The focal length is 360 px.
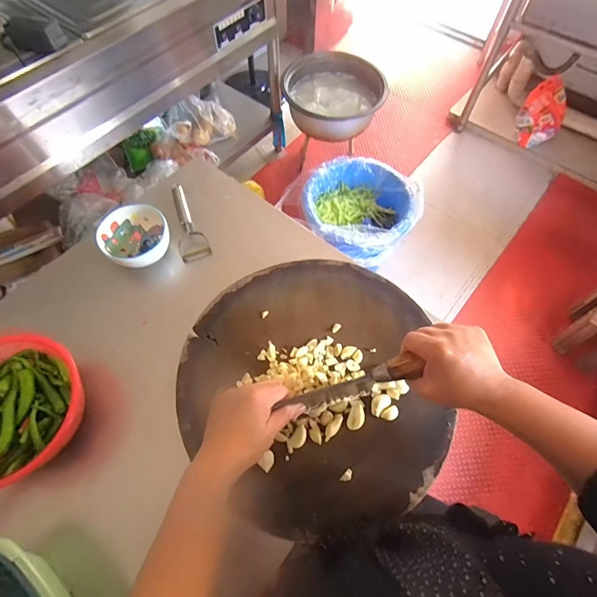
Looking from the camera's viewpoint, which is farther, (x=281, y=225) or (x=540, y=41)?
(x=540, y=41)

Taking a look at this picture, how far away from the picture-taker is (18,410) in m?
0.461

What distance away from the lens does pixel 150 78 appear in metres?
1.629

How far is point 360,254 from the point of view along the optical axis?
1272mm

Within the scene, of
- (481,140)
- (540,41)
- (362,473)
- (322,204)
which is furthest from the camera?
(481,140)

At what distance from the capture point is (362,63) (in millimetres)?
1475

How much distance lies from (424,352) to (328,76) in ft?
5.152

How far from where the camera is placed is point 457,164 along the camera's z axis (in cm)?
197.4

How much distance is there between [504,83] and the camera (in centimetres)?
197.3

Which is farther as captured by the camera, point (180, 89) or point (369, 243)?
point (180, 89)

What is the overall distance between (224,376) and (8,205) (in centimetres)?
120.1

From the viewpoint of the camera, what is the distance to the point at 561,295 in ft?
5.167

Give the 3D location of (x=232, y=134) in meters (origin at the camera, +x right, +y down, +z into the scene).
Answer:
(-0.298, -0.739, 1.631)

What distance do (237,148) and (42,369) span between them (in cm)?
147.2

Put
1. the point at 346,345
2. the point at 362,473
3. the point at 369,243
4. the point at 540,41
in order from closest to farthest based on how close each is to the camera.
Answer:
the point at 362,473
the point at 346,345
the point at 369,243
the point at 540,41

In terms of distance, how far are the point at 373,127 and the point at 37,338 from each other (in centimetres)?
197.9

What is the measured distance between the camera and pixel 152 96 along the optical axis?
1682 millimetres

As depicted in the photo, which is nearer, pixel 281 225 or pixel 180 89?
pixel 281 225

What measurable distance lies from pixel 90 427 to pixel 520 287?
165.7cm

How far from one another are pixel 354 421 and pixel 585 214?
1.844m

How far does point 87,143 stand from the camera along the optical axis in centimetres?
160.3

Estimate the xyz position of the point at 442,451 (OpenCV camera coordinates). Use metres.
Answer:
(0.188, 0.200, 0.474)

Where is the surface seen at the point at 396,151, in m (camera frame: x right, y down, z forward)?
(0.505, -0.757, 1.874)
